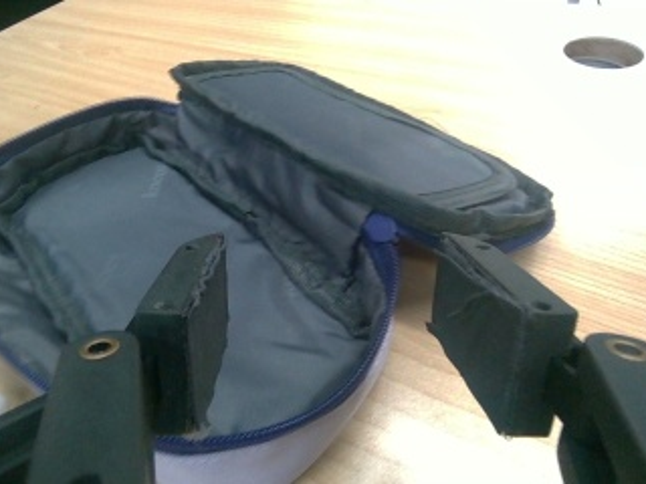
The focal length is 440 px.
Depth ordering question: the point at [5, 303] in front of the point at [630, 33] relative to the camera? yes
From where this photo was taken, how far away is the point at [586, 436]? around 2.6 inches
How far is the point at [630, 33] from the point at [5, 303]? around 17.1 inches
